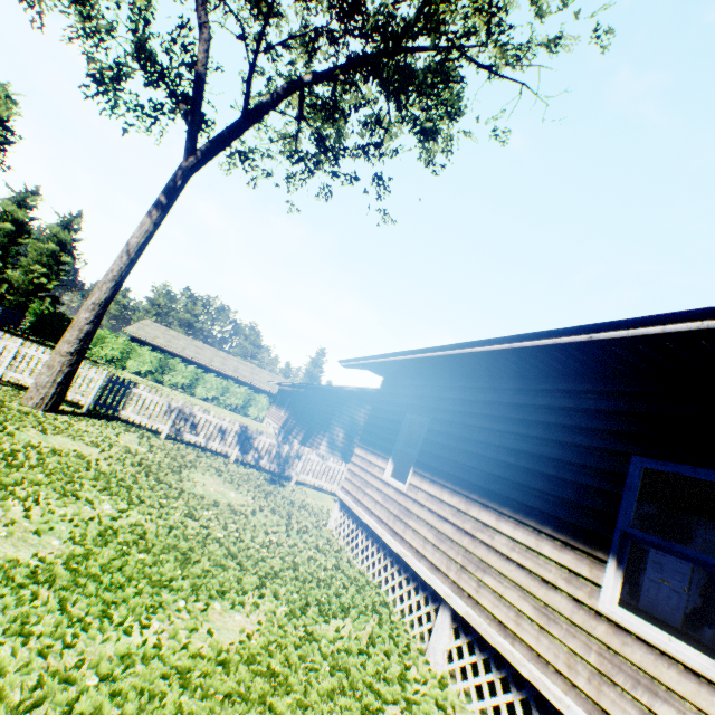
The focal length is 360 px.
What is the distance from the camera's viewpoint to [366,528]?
26.6 feet

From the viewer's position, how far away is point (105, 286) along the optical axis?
1039 cm

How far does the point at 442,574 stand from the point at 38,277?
141ft

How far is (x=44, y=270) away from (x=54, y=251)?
1.97 metres

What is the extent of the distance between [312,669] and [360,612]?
1794 millimetres

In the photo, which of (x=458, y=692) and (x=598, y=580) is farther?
(x=458, y=692)

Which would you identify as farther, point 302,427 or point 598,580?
point 302,427

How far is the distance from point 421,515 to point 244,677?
3.82 meters

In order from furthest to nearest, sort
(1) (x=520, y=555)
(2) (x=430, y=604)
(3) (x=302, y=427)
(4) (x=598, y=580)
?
(3) (x=302, y=427) > (2) (x=430, y=604) > (1) (x=520, y=555) > (4) (x=598, y=580)

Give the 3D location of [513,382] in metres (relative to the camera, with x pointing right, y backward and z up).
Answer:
(2.59, -5.93, -0.42)

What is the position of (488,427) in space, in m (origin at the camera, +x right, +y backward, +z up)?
(2.20, -5.99, -1.17)

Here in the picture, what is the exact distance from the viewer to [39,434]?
7.81 m

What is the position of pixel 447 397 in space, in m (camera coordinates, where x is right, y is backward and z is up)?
(1.86, -7.39, -0.82)

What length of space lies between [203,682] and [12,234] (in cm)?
3578

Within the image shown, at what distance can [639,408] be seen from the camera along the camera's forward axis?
4055mm

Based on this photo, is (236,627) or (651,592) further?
(651,592)

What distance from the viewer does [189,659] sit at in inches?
132

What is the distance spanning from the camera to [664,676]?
299cm

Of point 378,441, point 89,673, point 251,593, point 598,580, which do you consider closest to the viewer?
point 89,673

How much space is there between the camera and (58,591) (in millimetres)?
3541

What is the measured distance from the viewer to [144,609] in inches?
153

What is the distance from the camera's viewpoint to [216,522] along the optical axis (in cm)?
704

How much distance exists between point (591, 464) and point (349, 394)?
49.5 feet
